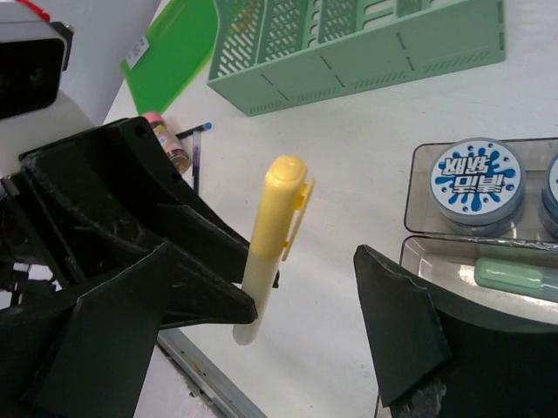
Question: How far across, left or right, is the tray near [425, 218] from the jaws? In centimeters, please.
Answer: Right: 14.6 cm

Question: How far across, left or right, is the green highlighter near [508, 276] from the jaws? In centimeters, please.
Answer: Right: 18.4 cm

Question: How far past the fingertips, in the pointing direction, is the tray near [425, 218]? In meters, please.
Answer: About 0.123 m

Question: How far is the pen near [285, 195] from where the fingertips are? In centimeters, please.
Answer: About 3.5 cm

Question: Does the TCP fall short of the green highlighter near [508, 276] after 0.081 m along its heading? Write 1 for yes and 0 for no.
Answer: 0

